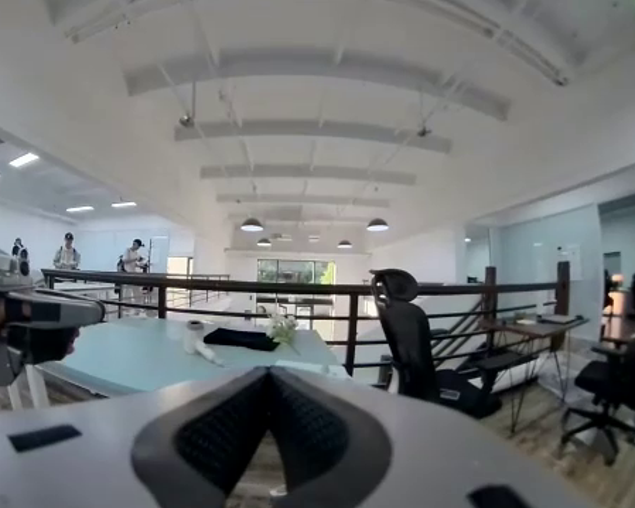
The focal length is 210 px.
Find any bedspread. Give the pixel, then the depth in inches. not found
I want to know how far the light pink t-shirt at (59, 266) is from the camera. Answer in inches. no light pink t-shirt in this image
